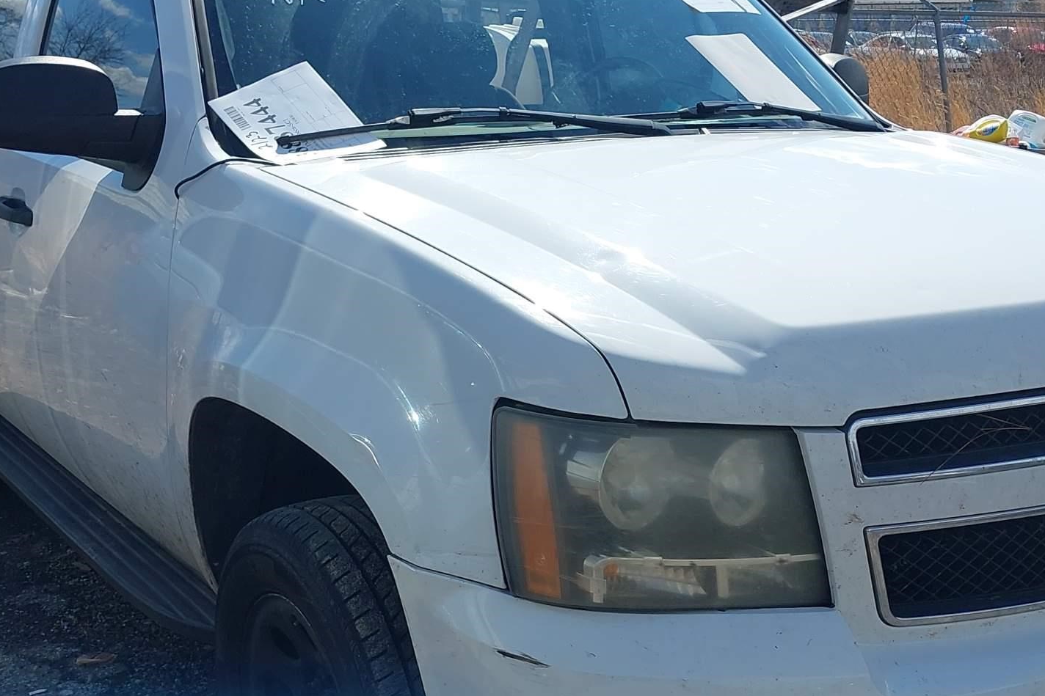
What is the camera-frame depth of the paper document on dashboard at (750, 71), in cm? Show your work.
Edge pixels: (686, 38), (815, 108)
Real size across the line of sight ≈ 35.6 cm
Apparent size = √((815 − 686)² + (108 − 38)²) = 147 px
Focal length ≈ 1500 px
Distance = focal length × real size / apparent size = 1500 × 35.6 / 147 = 363.3 cm
